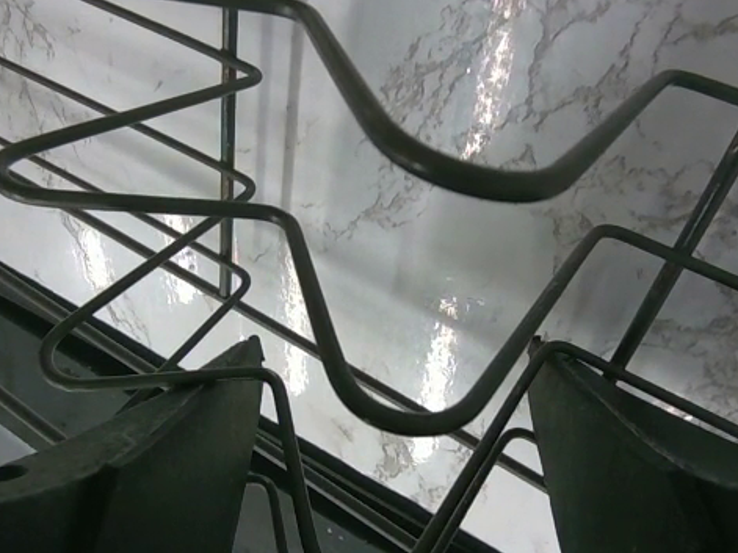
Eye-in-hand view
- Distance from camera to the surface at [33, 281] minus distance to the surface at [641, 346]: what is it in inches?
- 6.5 inches.
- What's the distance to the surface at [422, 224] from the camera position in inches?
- 6.4 inches.
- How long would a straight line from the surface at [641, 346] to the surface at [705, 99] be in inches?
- 2.4 inches.
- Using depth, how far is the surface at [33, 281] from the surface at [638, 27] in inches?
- 11.7 inches.
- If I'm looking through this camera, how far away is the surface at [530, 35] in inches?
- 4.9 inches.
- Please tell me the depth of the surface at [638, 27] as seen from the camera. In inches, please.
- 4.4 inches.
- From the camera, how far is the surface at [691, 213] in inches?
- 4.9 inches.
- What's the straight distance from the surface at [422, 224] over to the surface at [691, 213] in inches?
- 2.6 inches.
